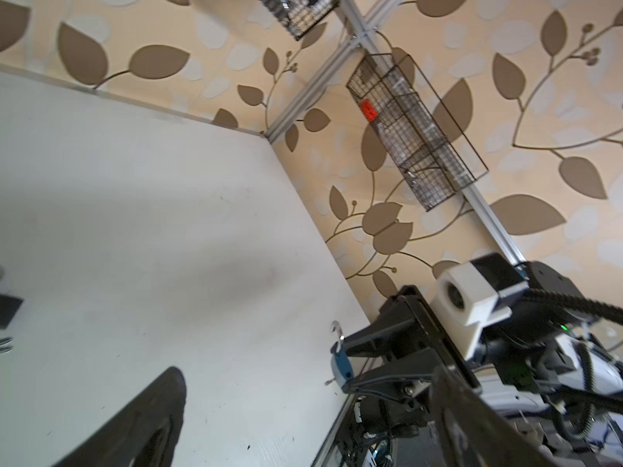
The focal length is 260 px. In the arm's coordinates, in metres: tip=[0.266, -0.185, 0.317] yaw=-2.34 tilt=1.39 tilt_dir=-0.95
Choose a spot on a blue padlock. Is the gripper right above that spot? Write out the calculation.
Blue padlock: pixel (340, 361)
Where the gripper would land: below the image
Error right in the image ≈ 0.099 m
Error up in the image ≈ 0.057 m
Image right, in the arm's axes = (cos(yaw), sin(yaw)) = (cos(-2.34), sin(-2.34)) = (-0.696, -0.718)
Image up, in the arm's axes = (-sin(yaw), cos(yaw)) = (0.718, -0.696)
Move = error right · image right + error up · image up = 0.099 · (-0.696, -0.718) + 0.057 · (0.718, -0.696) = (-0.028, -0.111) m
New position = tip + move = (0.266, -0.185) + (-0.028, -0.111) = (0.238, -0.296) m
Distance to move = √((-0.028)² + (-0.111)²) = 0.114 m
Lined up (within 0.02 m)? 0.114 ≥ 0.02, so no
